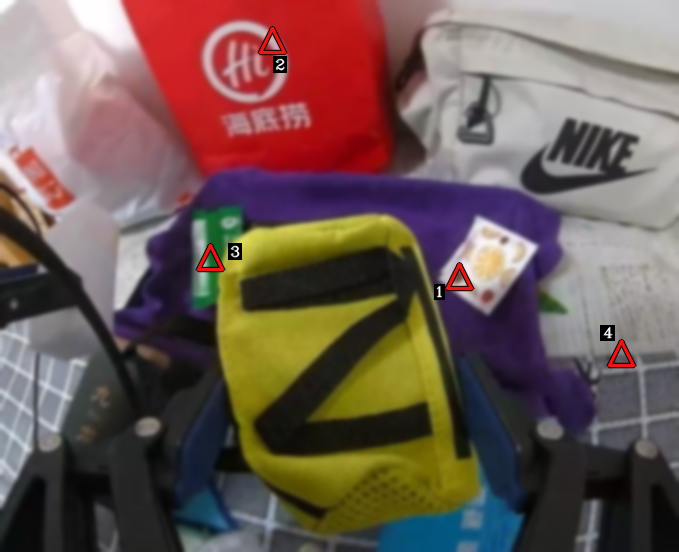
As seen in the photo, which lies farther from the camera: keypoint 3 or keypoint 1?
Keypoint 3.
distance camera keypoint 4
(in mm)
214 mm.
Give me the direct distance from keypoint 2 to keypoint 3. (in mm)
208 mm.
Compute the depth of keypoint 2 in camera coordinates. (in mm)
259 mm.
